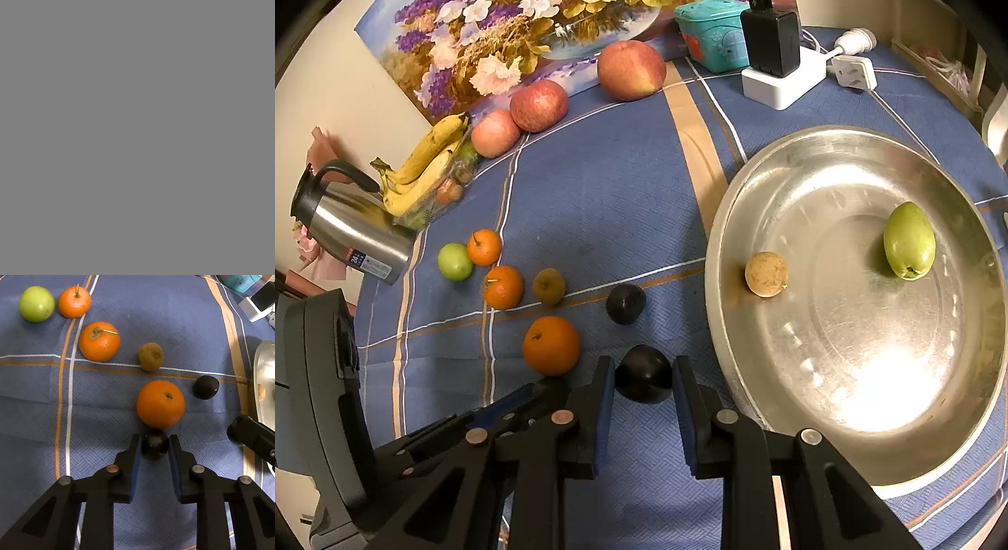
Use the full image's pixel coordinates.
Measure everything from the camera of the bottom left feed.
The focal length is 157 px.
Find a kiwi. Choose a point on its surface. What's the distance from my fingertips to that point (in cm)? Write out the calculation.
Where the fingertips would meet: pixel (152, 437), depth ≈ 13.1 cm
Kiwi: pixel (150, 356), depth ≈ 13.6 cm
Forward = object depth - fingertip depth = 13.6 - 13.1 = 0.5 cm
Right of the fingertips ≈ -0.2 cm
Down from the fingertips ≈ -7.0 cm
Straight-line distance = sqrt(forward^2 + right^2 + down^2) = sqrt(0.5^2 + (-0.2)^2 + (-7.0)^2) = 7.0 cm
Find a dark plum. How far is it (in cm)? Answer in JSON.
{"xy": [155, 444], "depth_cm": 11.8}
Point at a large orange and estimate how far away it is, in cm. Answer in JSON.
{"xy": [160, 404], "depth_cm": 11.5}
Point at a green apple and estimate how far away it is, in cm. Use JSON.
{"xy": [36, 304], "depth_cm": 10.4}
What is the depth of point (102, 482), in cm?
6.8
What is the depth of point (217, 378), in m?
0.176
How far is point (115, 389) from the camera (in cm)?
13.7
